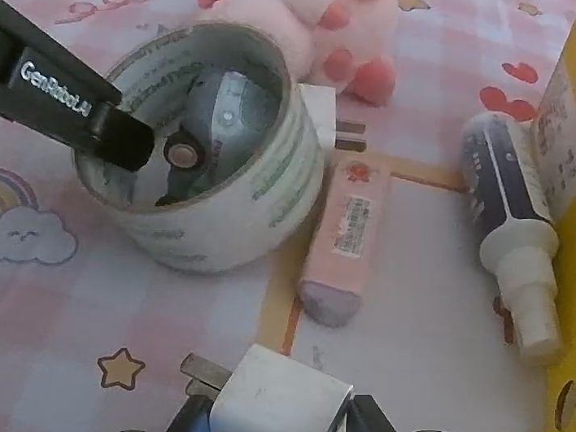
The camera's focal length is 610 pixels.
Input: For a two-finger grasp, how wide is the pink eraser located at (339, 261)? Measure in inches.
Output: ~0.8 inches
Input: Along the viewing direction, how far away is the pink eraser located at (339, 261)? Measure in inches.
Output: ~8.6 inches
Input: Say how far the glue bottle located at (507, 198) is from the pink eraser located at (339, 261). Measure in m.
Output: ~0.073 metres
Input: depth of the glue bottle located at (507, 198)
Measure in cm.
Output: ~22.6 centimetres
